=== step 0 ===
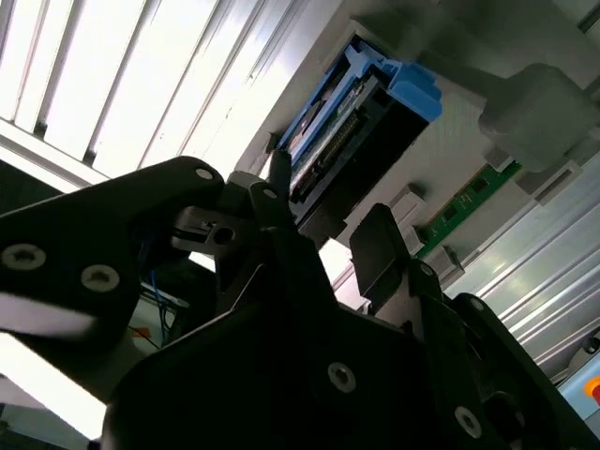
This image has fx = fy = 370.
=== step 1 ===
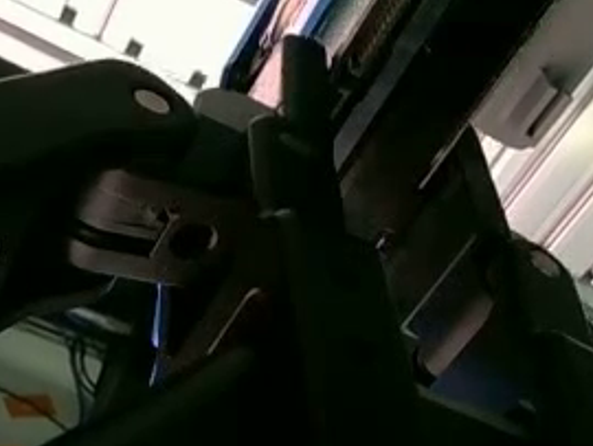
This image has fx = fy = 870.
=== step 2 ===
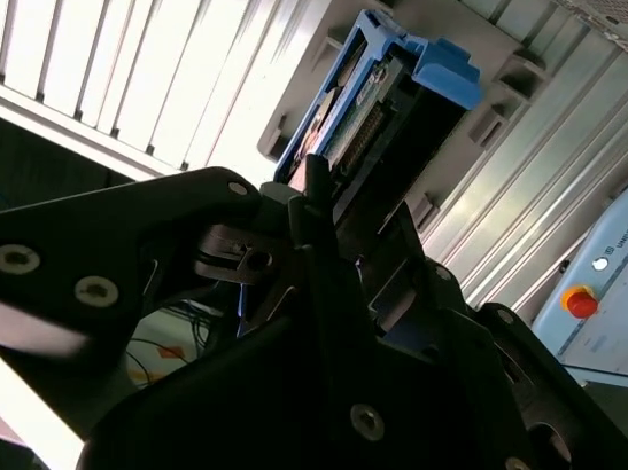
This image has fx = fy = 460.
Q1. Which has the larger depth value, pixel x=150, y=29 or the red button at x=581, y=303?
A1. red button at x=581, y=303

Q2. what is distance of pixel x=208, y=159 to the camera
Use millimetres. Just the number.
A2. 492

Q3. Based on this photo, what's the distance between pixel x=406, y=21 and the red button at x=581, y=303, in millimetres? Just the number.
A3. 354

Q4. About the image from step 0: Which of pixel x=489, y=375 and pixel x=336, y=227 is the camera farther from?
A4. pixel x=336, y=227

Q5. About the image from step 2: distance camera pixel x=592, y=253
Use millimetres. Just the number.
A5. 480

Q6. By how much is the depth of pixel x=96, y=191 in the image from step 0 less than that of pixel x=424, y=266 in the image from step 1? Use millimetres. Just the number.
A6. 51

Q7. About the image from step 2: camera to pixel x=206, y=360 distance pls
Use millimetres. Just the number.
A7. 73

